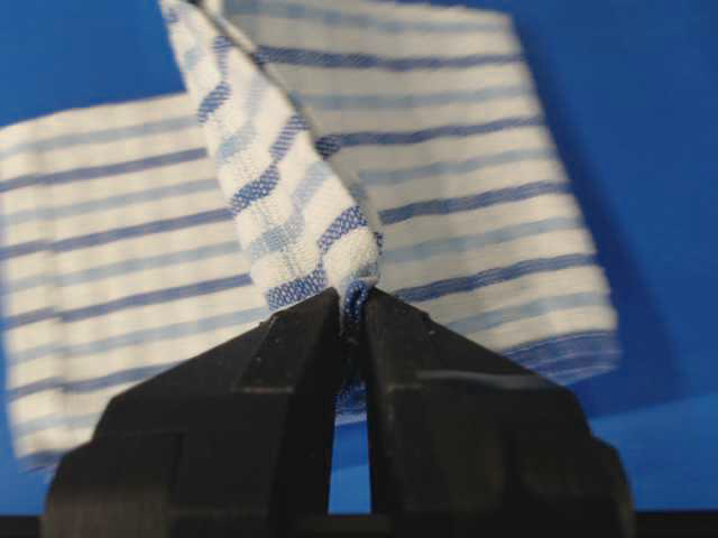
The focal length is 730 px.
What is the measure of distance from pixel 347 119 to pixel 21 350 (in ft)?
0.461

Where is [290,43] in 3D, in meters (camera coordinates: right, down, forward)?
(-0.024, -0.090, 0.277)

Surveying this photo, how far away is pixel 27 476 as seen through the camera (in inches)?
9.80

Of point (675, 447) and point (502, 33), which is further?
point (502, 33)

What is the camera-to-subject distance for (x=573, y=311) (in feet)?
0.804

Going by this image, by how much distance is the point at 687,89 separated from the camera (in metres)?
0.267

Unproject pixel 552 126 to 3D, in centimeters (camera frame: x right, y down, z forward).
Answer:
(7.3, -5.6, 26.7)

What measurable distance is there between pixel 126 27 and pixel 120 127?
0.179 feet

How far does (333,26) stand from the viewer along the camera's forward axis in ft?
0.924

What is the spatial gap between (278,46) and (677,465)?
0.661 feet

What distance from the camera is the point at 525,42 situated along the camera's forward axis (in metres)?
0.280

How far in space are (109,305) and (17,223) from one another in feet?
0.158

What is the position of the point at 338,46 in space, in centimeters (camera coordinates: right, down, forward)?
(-0.6, -8.9, 27.8)

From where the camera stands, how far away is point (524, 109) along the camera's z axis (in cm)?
27.0

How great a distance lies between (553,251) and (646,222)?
34 mm

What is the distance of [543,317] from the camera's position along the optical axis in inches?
9.63

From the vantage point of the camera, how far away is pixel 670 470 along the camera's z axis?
0.748 feet

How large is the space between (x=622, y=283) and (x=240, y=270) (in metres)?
0.131

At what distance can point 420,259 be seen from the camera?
252 mm
